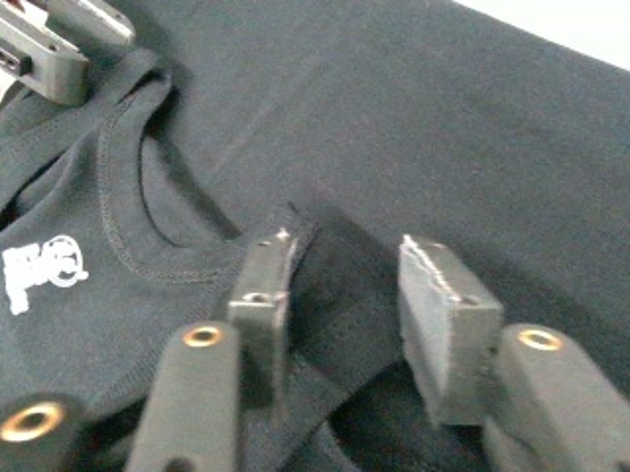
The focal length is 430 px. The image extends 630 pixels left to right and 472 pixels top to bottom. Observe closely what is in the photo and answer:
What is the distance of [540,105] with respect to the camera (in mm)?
126

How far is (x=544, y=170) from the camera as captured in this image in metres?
0.119

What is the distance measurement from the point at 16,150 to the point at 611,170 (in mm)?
232

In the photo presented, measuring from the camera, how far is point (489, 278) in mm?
114

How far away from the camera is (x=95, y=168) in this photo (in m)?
0.177

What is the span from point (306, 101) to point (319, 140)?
20 millimetres

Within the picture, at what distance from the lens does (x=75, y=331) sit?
0.149 meters

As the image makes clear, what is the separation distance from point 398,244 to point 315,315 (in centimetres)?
4.4

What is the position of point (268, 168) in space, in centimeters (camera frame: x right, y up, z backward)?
(-1.7, 2.5, -15.6)

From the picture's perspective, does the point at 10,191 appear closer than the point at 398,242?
No

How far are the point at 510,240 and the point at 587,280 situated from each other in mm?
20

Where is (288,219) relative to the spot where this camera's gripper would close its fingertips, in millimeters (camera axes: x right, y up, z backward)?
(-13, 11, -6)

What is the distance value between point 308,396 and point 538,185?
0.084 metres

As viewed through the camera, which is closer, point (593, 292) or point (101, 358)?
point (593, 292)

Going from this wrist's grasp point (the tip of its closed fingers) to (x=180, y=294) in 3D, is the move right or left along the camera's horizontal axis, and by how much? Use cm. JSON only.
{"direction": "left", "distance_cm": 4.9}

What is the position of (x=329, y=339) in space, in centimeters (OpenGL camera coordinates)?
(0.3, -2.2, -9.1)

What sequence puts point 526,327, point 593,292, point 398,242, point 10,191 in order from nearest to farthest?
point 526,327 → point 593,292 → point 398,242 → point 10,191

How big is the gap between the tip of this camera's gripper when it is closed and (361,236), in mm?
23

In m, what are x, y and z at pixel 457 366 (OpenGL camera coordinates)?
(0.024, -0.022, -0.071)

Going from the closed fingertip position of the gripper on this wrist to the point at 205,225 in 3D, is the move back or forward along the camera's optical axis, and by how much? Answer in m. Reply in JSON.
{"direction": "forward", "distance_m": 0.037}

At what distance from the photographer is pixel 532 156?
0.122 metres

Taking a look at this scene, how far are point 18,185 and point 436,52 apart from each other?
18.4cm

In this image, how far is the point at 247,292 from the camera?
0.076 metres

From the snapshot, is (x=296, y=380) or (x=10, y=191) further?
(x=10, y=191)

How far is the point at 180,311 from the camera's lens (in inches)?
5.25

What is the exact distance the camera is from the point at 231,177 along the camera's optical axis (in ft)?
0.526

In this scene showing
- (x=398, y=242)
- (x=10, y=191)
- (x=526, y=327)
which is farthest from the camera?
(x=10, y=191)
